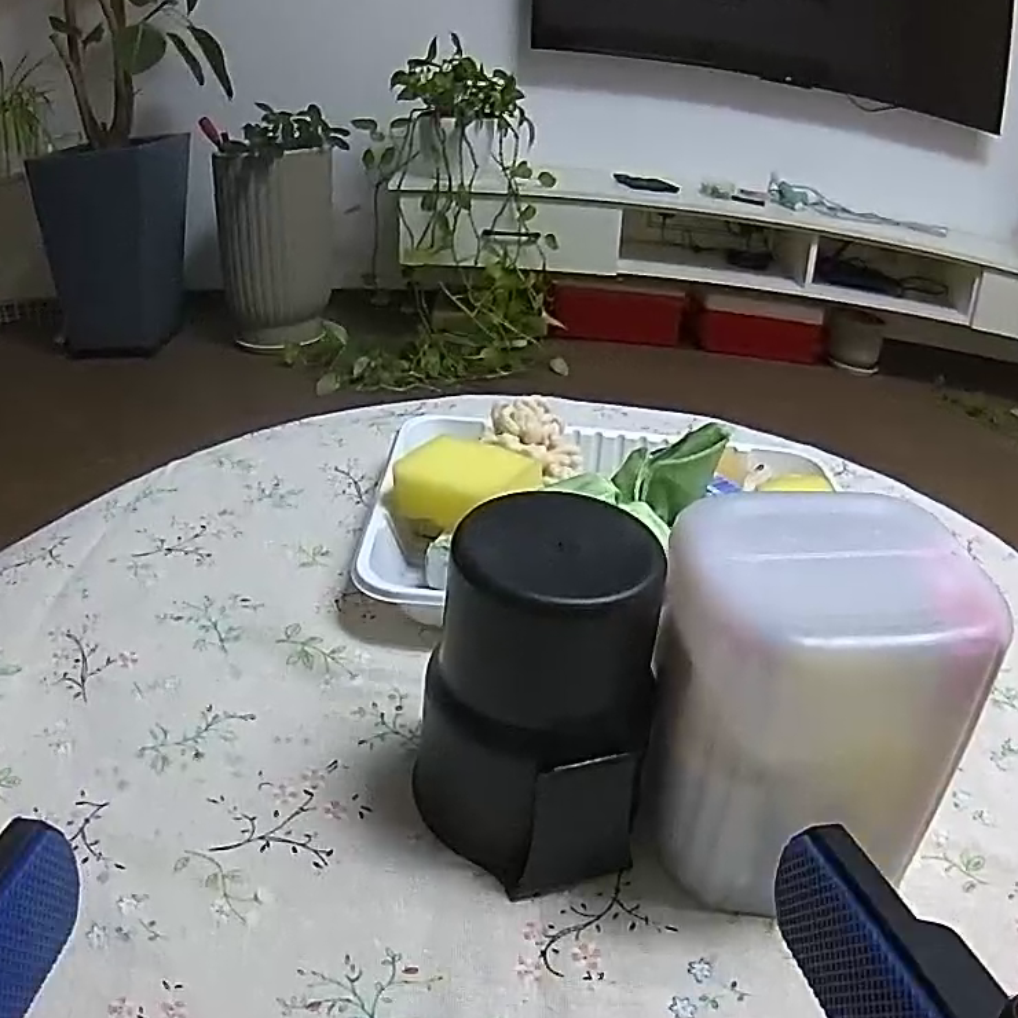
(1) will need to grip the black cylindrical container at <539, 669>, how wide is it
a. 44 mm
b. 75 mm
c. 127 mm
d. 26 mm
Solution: b
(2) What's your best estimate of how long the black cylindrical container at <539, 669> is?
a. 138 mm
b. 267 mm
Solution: a
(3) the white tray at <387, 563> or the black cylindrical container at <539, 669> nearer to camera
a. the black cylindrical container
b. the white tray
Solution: a
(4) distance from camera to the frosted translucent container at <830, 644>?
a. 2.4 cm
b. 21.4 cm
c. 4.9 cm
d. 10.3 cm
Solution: b
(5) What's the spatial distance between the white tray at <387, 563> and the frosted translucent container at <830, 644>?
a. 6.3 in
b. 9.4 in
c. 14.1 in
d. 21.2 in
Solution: b
